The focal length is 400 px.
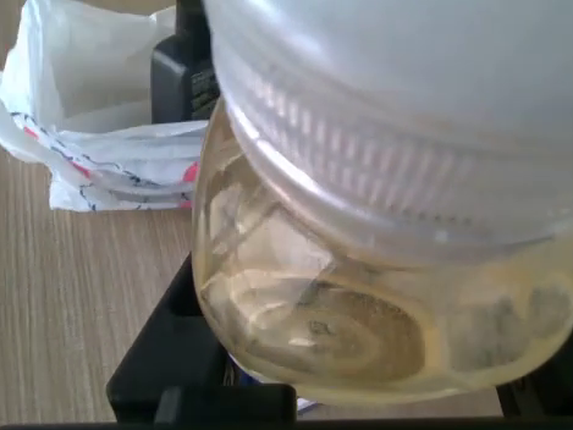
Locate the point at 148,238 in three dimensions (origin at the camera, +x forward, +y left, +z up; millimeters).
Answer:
(310, 104, -18)

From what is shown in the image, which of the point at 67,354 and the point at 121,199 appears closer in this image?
the point at 67,354

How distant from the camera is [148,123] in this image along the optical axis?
0.37 m

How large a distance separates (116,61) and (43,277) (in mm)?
210

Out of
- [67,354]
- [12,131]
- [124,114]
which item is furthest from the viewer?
[124,114]

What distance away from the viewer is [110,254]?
29.5 cm

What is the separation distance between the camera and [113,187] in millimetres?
290

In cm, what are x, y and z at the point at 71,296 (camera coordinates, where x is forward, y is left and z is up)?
(27.2, 14.0, -5.3)

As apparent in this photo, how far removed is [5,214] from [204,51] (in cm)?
18.2

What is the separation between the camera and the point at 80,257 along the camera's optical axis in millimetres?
289

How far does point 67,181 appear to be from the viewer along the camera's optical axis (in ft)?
0.92

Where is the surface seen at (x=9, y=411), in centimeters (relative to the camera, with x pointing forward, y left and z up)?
(22.9, 15.1, -10.7)

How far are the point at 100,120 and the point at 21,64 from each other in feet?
0.26

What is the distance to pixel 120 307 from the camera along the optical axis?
275 mm

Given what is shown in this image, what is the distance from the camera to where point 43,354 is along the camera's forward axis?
0.813 ft

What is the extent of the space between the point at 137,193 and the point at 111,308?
83 millimetres

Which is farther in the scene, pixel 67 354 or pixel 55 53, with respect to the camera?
pixel 55 53

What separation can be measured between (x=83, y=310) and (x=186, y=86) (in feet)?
0.56

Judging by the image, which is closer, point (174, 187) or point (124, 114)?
point (174, 187)

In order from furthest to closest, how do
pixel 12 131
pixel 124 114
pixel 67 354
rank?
pixel 124 114, pixel 12 131, pixel 67 354

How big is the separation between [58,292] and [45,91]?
0.13 m

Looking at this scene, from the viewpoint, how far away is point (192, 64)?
294 mm

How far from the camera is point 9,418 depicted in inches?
8.85
